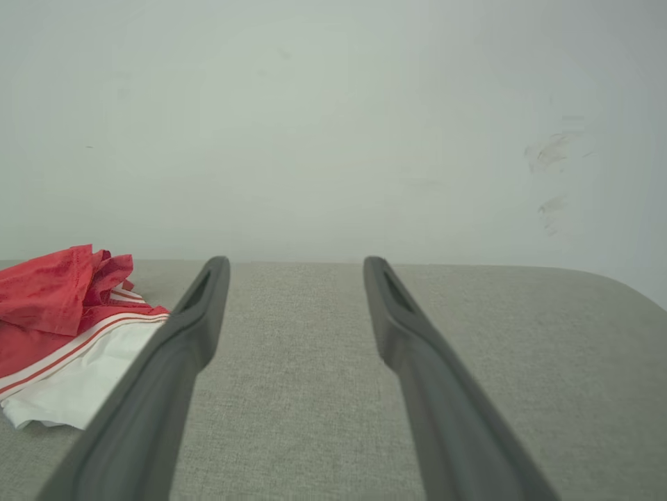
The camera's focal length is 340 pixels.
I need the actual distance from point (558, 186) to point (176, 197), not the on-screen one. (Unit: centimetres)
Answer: 69.7 cm.
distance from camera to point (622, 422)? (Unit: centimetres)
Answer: 25.1 cm.
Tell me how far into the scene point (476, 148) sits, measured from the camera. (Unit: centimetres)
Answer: 59.3 cm.
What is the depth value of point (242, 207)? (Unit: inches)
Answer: 25.7 in.
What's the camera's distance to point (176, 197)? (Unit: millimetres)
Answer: 647 mm.
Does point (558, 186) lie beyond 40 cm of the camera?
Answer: Yes.
